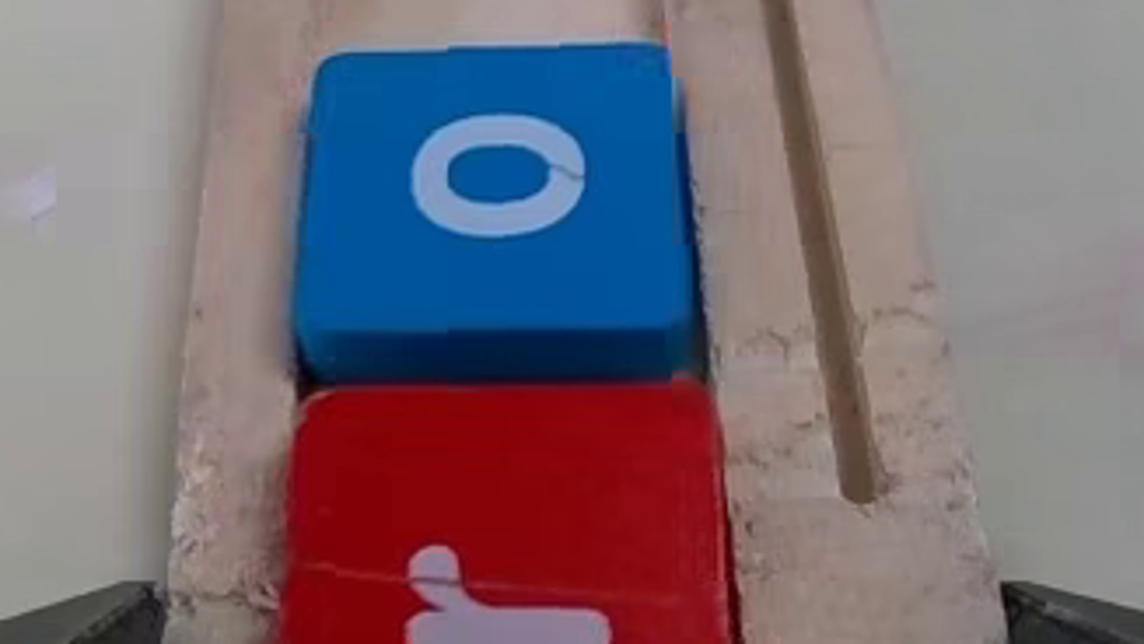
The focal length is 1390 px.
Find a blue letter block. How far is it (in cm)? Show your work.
Location: (491, 208)
Edges: (301, 217), (685, 212)
Apparent span = √((685 - 301)² + (217 - 212)²) = 384 px
Physical span ≈ 3.1 cm
Distance = focal length × physical span / apparent span = 1390 × 3.1 / 384 = 11.2 cm
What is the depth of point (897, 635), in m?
0.098
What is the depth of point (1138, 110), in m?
0.126
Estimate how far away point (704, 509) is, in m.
0.097
